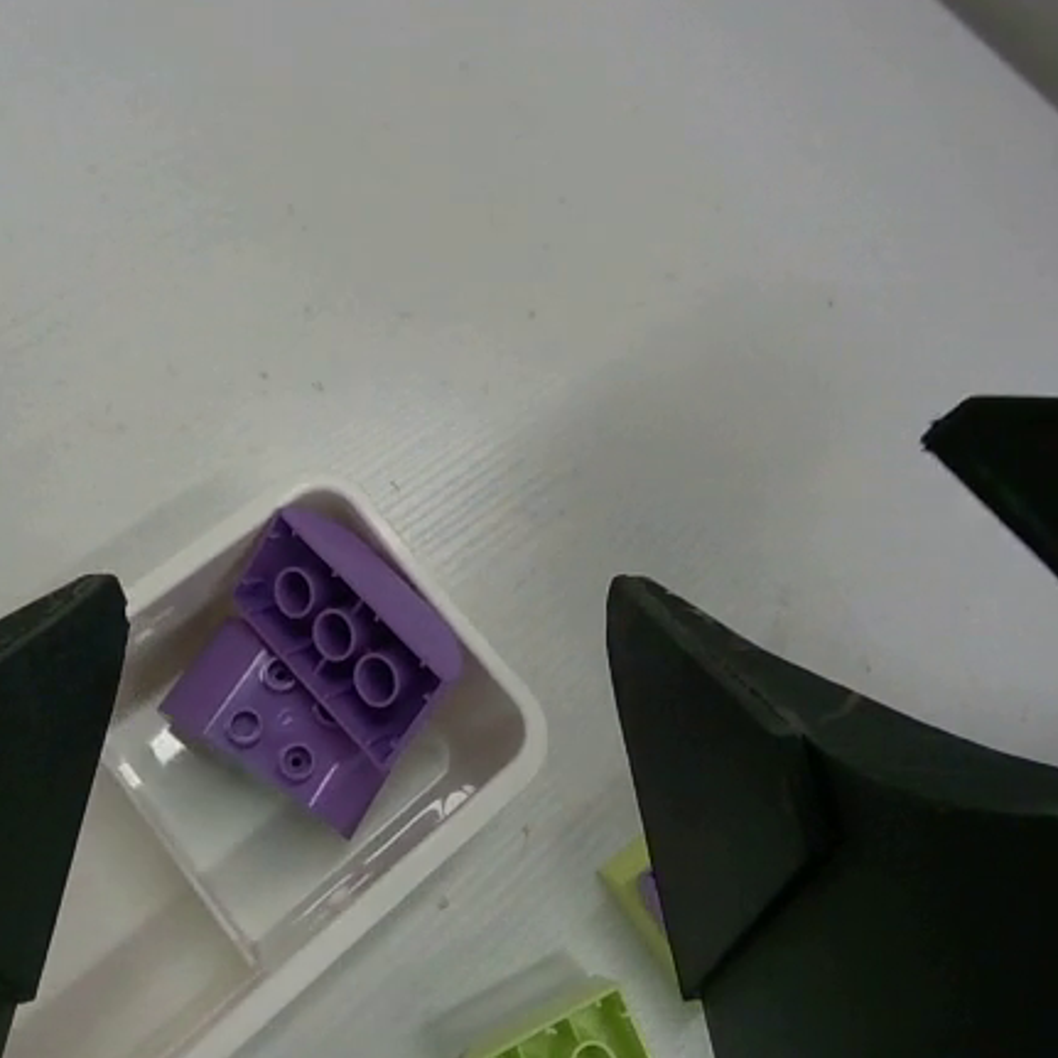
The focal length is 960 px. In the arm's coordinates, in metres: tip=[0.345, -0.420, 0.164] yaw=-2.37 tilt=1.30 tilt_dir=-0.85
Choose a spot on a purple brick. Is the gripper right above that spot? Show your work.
Purple brick: pixel (239, 700)
Where the gripper would land: (335, 713)
Gap right in the picture ≈ -0.025 m
Gap up in the picture ≈ 0.005 m
Picture right, in the arm's axes = (cos(yaw), sin(yaw)) = (cos(-2.37), sin(-2.37)) = (-0.717, -0.697)
Picture up, in the arm's axes = (-sin(yaw), cos(yaw)) = (0.697, -0.717)
Move = gap right · picture right + gap up · picture up = -0.025 · (-0.717, -0.697) + 0.005 · (0.697, -0.717) = (0.021, 0.014) m
Goal = tip + move = (0.345, -0.420) + (0.021, 0.014) = (0.366, -0.406) m
Distance to move = √(0.021² + 0.014²) = 0.025 m
Lined up (within 0.02 m)? 0.025 ≥ 0.02, so no
